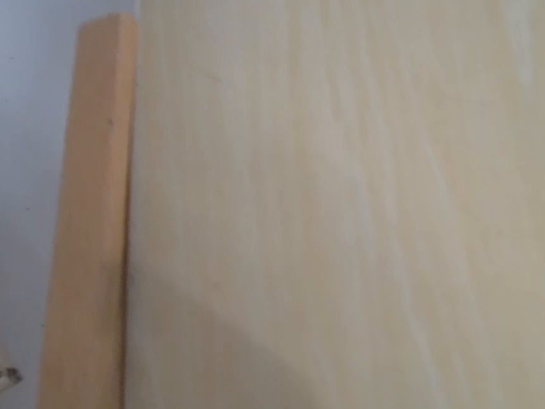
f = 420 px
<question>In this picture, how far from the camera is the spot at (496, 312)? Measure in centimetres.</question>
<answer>8.9 centimetres</answer>
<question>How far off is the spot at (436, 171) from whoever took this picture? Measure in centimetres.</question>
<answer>10.1 centimetres</answer>
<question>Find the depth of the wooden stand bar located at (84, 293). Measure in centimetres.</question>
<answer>12.5 centimetres</answer>
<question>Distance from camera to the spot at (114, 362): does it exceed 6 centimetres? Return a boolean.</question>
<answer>true</answer>
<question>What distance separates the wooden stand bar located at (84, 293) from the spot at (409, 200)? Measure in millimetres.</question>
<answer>95 millimetres</answer>
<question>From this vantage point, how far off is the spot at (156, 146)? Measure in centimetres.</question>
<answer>13.3 centimetres</answer>
